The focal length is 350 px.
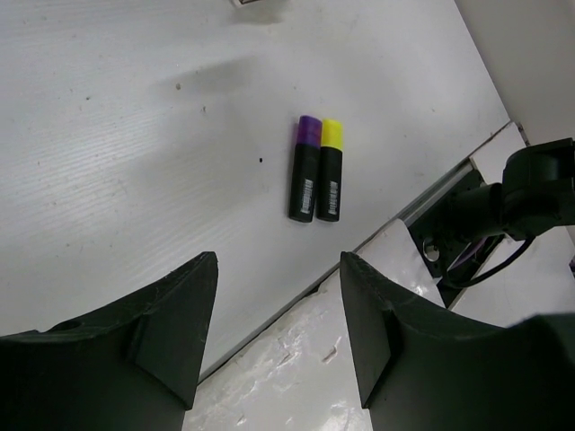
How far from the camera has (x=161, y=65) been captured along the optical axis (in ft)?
0.95

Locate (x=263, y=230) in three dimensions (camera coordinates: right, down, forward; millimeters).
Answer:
(-23, 9, 310)

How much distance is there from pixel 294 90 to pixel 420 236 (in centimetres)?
22.3

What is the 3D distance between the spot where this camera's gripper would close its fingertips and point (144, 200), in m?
0.15

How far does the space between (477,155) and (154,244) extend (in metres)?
0.49

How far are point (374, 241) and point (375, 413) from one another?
0.976ft

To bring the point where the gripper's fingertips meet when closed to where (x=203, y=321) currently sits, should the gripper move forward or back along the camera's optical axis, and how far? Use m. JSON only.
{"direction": "back", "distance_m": 0.022}

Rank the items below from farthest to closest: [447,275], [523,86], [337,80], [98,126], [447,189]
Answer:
[523,86], [447,189], [447,275], [337,80], [98,126]

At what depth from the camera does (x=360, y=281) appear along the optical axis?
10.4 centimetres

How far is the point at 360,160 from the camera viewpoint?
1.298 feet

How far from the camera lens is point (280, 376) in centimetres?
28.8

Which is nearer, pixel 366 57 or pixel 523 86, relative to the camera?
pixel 366 57

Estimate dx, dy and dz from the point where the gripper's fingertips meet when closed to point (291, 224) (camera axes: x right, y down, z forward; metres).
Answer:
(0.007, -0.013, 0.178)

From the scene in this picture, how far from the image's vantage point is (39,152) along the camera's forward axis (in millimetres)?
230

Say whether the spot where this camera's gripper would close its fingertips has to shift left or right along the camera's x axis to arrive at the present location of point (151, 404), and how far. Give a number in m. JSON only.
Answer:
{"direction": "left", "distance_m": 0.027}

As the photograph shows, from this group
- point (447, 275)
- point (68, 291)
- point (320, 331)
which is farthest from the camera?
point (447, 275)

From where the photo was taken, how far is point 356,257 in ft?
0.43

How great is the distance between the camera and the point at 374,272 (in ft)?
0.38

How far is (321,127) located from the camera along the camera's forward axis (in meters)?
0.35

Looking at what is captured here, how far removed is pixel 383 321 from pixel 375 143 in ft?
1.20

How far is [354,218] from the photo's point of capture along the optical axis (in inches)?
14.65

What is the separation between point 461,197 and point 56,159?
0.42 meters

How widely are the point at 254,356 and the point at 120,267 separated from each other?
0.12m

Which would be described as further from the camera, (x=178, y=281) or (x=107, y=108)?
(x=107, y=108)

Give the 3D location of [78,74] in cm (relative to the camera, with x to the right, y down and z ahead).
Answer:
(-15.4, -10.7, 25.3)

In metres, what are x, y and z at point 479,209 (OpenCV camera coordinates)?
(0.221, -0.013, 0.408)

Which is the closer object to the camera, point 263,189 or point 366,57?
point 263,189
